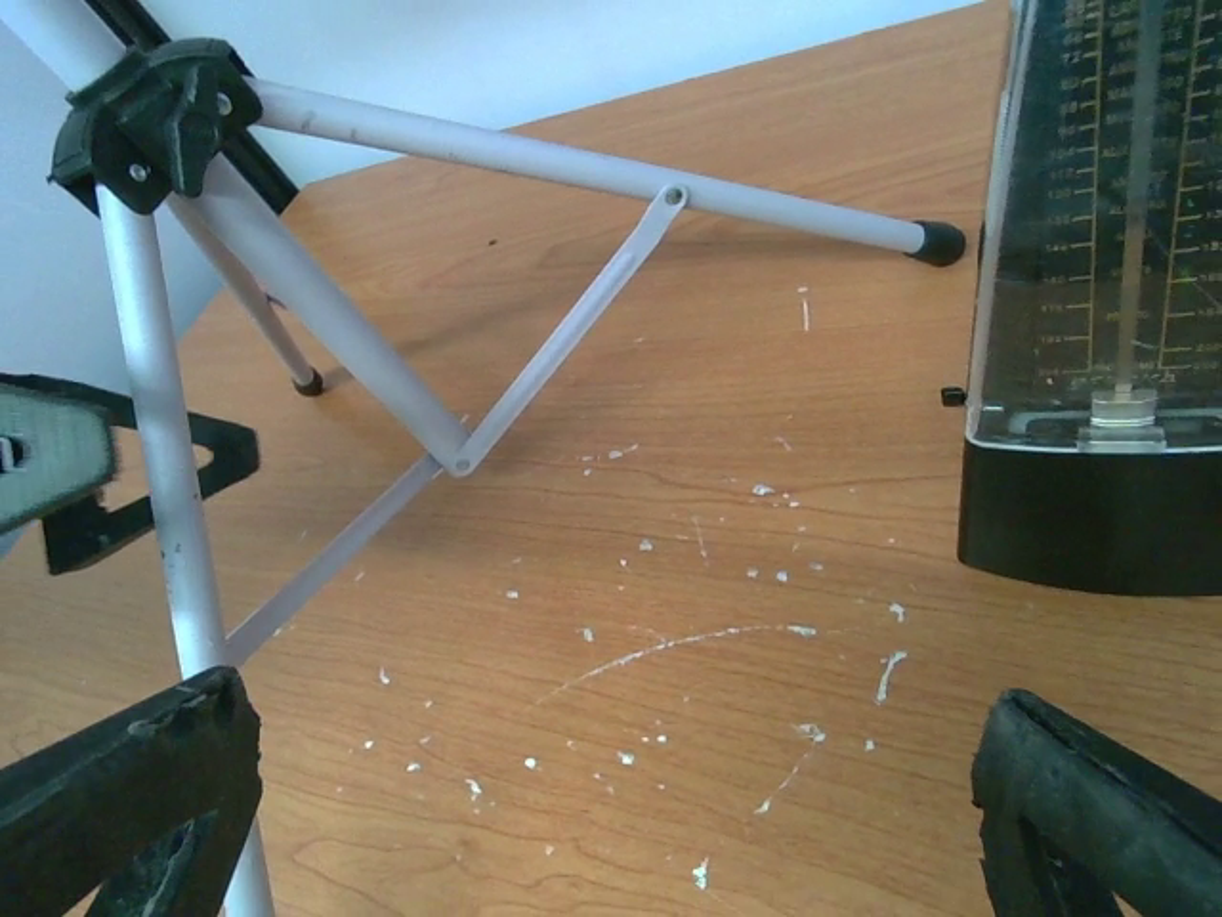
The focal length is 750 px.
Q1. How long is the tripod hub please?
A1. approx. 59 mm

Q2. What's the distance from my viewpoint to the metronome?
A2. approx. 194 mm

Q3. Estimate the tripod hub's real width, not how big it looks in the image.
A3. approx. 42 mm

